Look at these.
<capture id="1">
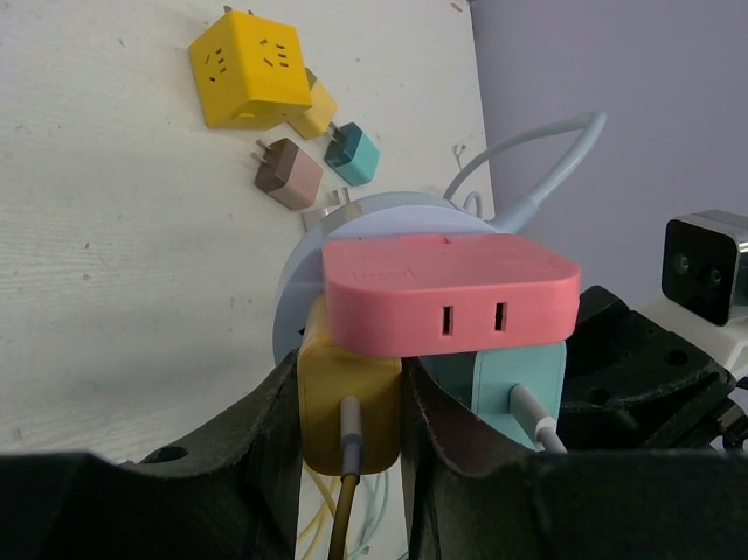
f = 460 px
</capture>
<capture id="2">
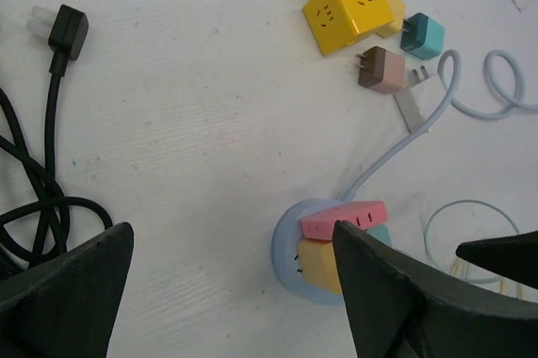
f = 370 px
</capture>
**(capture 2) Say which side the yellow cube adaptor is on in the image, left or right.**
right

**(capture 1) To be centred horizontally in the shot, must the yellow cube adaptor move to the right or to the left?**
right

